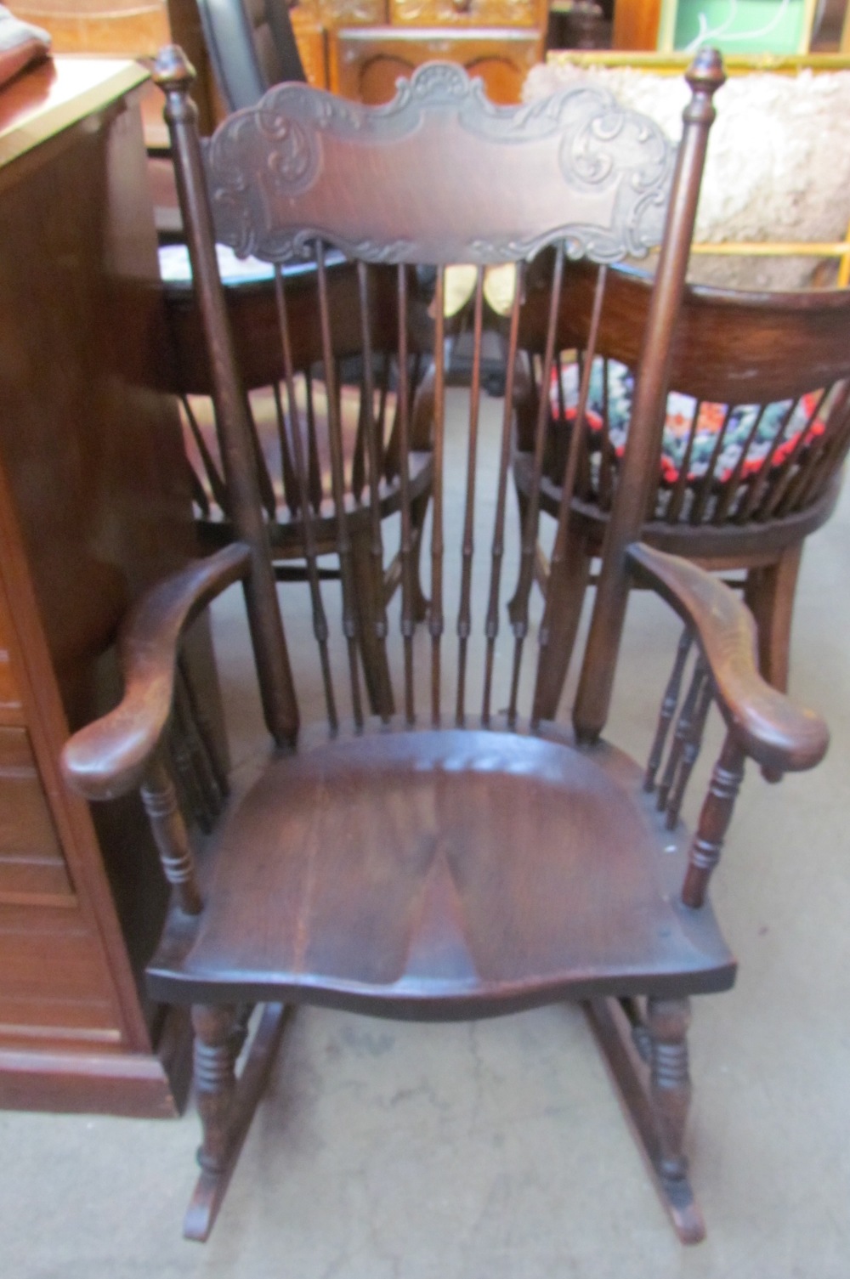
[request] Would you mind estimating how wide the dark wooden chair back located at column 435, row 223 is?
[reply] 0.60 m
[request] Guess the length of the turned wooden post located at column 230, row 403.
[reply] 0.67 m
